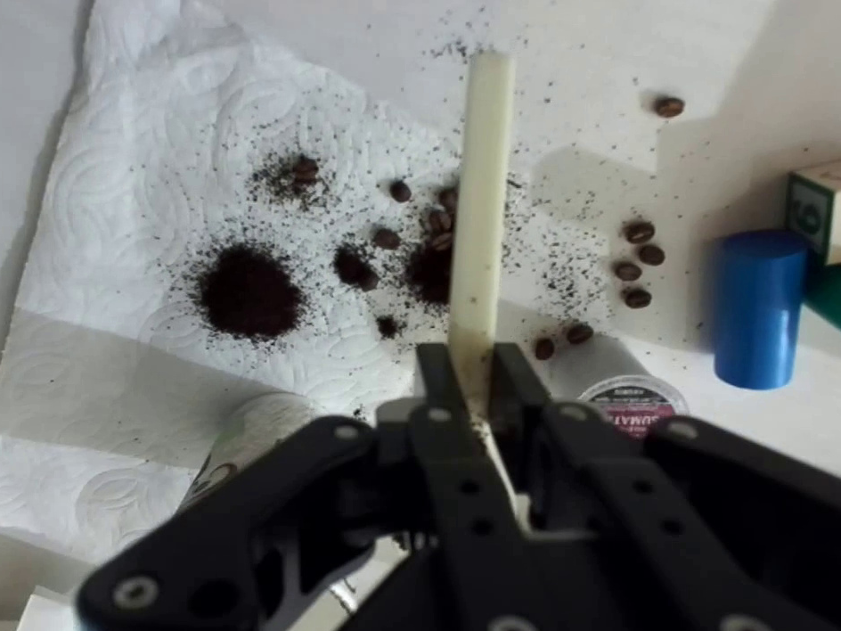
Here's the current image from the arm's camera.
Which direction, right or left, would a robot push the paper towel at 199,103 to get it to the blue cylinder?
Answer:
right
For the paper towel at 199,103 to reach the blue cylinder, which vertical direction in the image does it need to move?
Answer:
down
